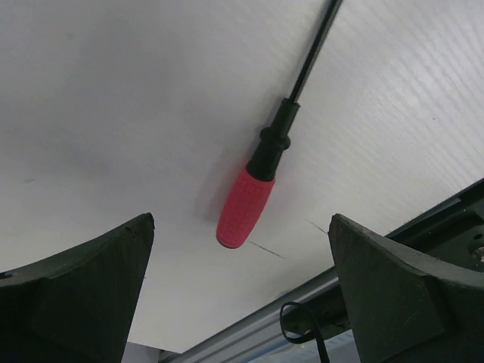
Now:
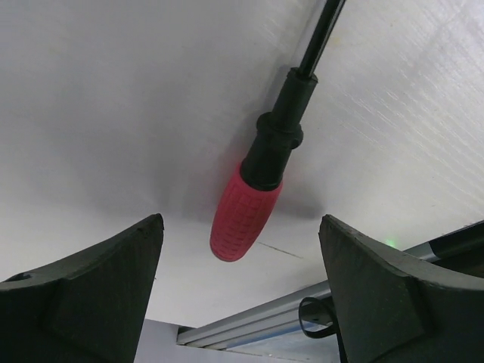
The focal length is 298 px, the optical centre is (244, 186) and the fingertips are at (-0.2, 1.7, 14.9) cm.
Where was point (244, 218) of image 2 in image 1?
[249, 204]
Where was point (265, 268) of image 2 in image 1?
[253, 270]
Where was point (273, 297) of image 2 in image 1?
[256, 307]
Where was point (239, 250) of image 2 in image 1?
[242, 235]
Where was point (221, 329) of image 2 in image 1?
[204, 353]
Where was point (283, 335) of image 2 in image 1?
[263, 355]
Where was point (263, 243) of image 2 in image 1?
[254, 242]
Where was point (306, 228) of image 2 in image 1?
[291, 227]
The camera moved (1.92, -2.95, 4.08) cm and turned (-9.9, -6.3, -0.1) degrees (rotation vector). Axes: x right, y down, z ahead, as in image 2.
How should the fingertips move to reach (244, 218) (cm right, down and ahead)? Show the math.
In image 1: (249, 204)
Lens distortion: small
Corrected for the turn = (249, 204) rotated by (9.9, 6.3, 0.1) degrees = (282, 152)
Parallax in y = 152 - 218 = -66 px
Pixels from centre = 152 - 186 = -34 px
Depth = (focal length · move down - pixels from centre · move ahead) / parallax = (298 · (-2.95) - (-34) · 4.08) / (-66) = (-879.1 - (-138.72)) / (-66) = -740.38 / (-66) = 11.2 cm
Right of the camera = (x - centre x) · depth / focal length = (244 - 244) · 11.2 / 298 = 0.0 cm
Down from the camera = (y - centre y) · depth / focal length = (218 - 186) · 11.2 / 298 = 1.2 cm
From the fingertips = (right, down, depth) - fingertips = (0.0, 1.2, 11.2) - (-0.2, 1.7, 14.9) = (0.2, -0.5, -3.7) cm
Is that point where the fingertips would close? no
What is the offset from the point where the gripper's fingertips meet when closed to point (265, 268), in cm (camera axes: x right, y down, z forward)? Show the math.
In image 1: (253, 270)
Lens distortion: small
Corrected for the turn = (253, 270) rotated by (9.9, 6.3, 0.1) degrees = (285, 217)
Parallax in y = 217 - 268 = -51 px
Pixels from centre = 217 - 186 = 31 px
Depth = (focal length · move down - pixels from centre · move ahead) / parallax = (298 · (-2.95) - 31 · 4.08) / (-51) = (-879.1 - 126.48) / (-51) = -1005.58 / (-51) = 19.7 cm
Right of the camera = (x - centre x) · depth / focal length = (265 - 244) · 19.7 / 298 = 1.4 cm
Down from the camera = (y - centre y) · depth / focal length = (268 - 186) · 19.7 / 298 = 5.4 cm
From the fingertips = (right, down, depth) - fingertips = (1.4, 5.4, 19.7) - (-0.2, 1.7, 14.9) = (1.6, 3.7, 4.8) cm
Is that point where the fingertips would close? no
